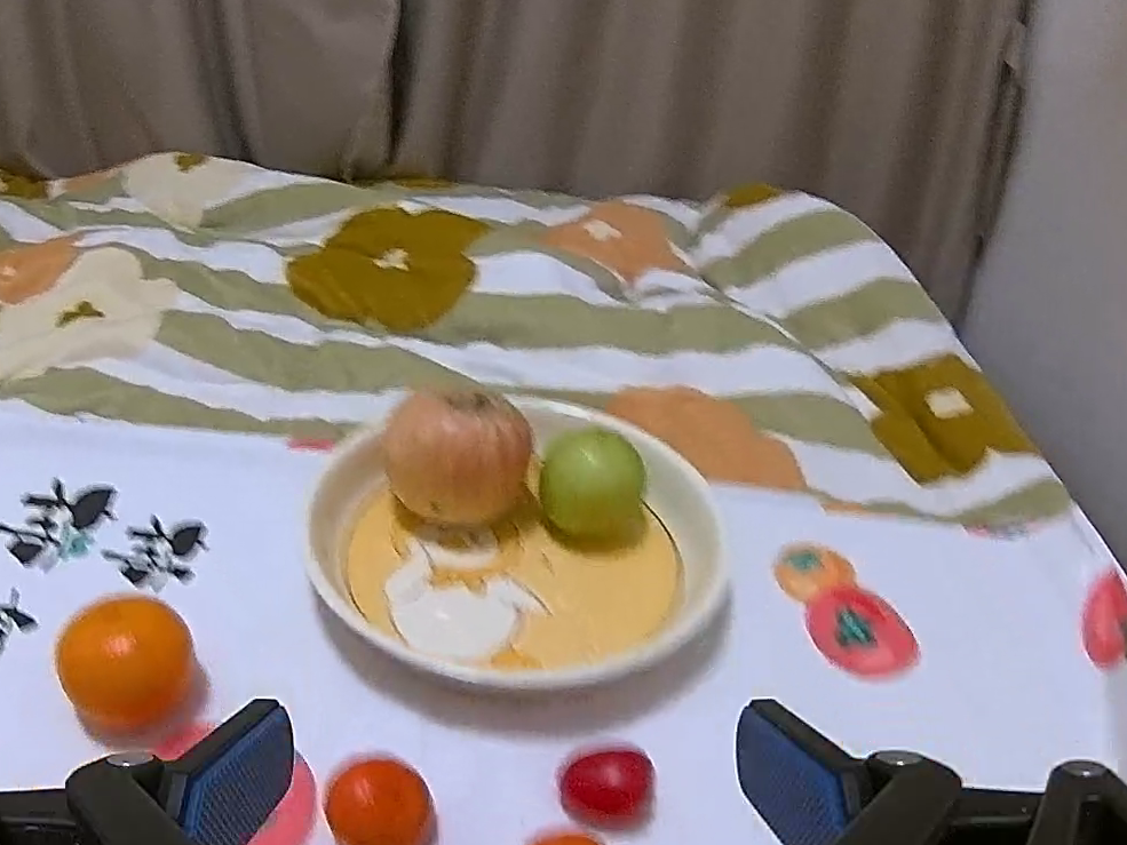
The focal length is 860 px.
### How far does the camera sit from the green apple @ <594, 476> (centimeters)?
39.6 cm.

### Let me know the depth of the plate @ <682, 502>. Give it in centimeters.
42.2 cm.

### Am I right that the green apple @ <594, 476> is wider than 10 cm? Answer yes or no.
No.

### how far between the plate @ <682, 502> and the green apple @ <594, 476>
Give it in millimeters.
55 mm.

